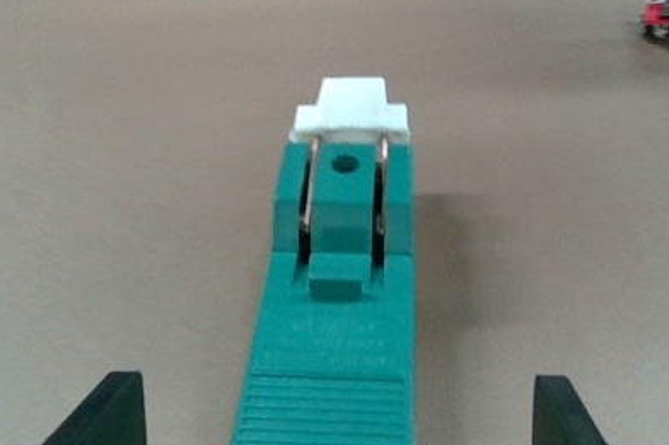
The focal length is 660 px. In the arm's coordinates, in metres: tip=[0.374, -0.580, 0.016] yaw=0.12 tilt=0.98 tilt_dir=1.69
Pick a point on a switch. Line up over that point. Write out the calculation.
Switch: at (333, 343)
Going straight down, the gripper lands at: (339, 412)
Error right in the image: about -0.001 m
Error up in the image: about 0.014 m
Image right, in the arm's axes = (cos(yaw), sin(yaw)) = (cos(0.12), sin(0.12)) = (0.993, 0.120)
Image up, in the arm's axes = (-sin(yaw), cos(yaw)) = (-0.120, 0.993)
Move = error right * image right + error up * image up = -0.001 * (0.993, 0.120) + 0.014 * (-0.120, 0.993) = (-0.003, 0.014) m
Target = tip + move = (0.374, -0.580) + (-0.003, 0.014) = (0.371, -0.566) m
Length of the move = sqrt((-0.003)^2 + 0.014^2) = 0.014 m
Lined up already (within 0.02 m)? 0.014 < 0.02, so yes
